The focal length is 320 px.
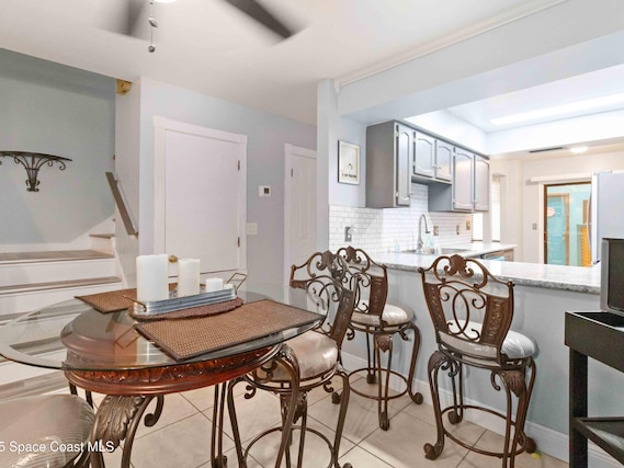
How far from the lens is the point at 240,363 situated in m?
1.08

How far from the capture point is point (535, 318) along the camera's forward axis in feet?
5.70

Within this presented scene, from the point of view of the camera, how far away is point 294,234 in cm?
402

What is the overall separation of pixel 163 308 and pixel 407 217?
309 centimetres

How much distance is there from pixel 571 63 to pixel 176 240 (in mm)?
3216

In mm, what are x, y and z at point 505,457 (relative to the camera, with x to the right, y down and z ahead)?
(859, 996, 1418)

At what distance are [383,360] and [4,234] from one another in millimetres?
4042

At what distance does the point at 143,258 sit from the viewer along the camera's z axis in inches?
51.4

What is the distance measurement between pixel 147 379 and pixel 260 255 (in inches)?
107

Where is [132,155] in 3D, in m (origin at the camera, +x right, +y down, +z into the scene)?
(-1.63, -0.72, 2.93)

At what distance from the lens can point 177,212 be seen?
3.00 meters

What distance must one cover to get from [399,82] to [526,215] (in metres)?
4.69

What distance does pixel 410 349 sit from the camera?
7.70ft

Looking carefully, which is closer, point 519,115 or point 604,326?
point 604,326

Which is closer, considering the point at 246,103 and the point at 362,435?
the point at 362,435

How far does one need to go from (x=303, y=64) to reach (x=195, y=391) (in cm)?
262

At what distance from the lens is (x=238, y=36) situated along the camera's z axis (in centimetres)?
215

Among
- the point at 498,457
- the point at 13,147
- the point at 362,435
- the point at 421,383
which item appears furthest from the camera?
the point at 13,147

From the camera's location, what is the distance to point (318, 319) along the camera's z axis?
1.27 meters

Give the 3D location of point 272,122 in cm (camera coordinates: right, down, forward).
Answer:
(-46, -132, 379)

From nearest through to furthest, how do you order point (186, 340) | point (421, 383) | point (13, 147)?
point (186, 340) < point (421, 383) < point (13, 147)

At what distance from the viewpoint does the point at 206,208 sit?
10.5 feet

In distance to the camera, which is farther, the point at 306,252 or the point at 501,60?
the point at 306,252
